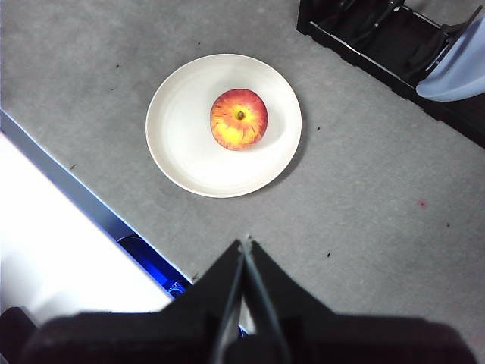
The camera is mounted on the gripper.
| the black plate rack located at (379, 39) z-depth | 48.1 cm. |
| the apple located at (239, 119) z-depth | 39.7 cm. |
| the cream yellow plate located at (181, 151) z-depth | 45.2 cm. |
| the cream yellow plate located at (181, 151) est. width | 20.3 cm. |
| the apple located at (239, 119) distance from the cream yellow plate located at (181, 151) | 10.0 cm. |
